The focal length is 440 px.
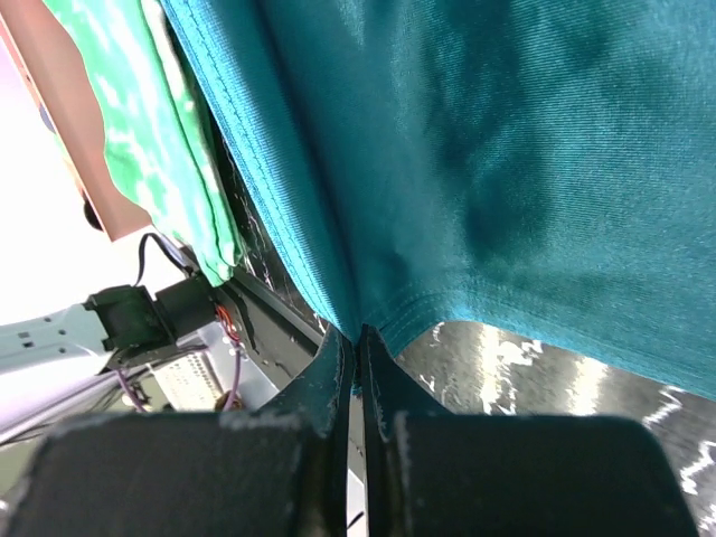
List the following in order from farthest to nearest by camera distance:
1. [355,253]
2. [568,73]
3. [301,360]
[301,360], [355,253], [568,73]

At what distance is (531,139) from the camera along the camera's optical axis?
11.2 cm

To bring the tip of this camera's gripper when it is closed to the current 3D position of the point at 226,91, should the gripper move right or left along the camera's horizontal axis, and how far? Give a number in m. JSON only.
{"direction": "left", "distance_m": 0.033}

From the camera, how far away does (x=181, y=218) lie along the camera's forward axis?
40.6 centimetres

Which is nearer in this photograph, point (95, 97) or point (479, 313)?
point (479, 313)

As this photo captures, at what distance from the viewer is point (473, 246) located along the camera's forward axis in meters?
0.146

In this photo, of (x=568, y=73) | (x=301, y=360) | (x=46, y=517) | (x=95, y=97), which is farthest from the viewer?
(x=95, y=97)

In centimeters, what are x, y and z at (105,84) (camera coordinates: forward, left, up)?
(40.6, 24.1, 17.7)

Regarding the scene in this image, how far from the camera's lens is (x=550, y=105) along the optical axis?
10.4cm

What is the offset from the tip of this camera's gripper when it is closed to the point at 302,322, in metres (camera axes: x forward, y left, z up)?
(0.202, 0.046, -0.020)

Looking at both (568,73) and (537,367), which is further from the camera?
(537,367)

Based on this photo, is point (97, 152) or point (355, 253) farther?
point (97, 152)

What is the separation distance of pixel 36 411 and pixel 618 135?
934 millimetres

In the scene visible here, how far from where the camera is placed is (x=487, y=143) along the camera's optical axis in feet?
0.404

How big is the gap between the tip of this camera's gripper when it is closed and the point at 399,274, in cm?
2.5

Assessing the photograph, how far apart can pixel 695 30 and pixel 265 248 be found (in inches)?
11.67

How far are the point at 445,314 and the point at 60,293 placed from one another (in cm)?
77.3

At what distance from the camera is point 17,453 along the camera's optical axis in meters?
0.699

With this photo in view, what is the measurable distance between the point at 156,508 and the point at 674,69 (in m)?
0.109

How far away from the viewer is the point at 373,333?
0.128m

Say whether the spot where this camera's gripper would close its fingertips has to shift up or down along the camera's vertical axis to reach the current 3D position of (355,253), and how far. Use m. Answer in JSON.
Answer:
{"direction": "up", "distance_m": 0.026}

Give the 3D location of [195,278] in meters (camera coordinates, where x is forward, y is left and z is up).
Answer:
(0.528, 0.202, -0.006)

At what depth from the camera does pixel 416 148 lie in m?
0.140

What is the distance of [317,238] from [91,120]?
0.459m

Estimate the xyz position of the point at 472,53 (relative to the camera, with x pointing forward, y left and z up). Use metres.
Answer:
(0.114, -0.029, 0.058)

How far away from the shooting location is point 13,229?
2.136 feet

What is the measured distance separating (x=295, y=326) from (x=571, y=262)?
279 mm
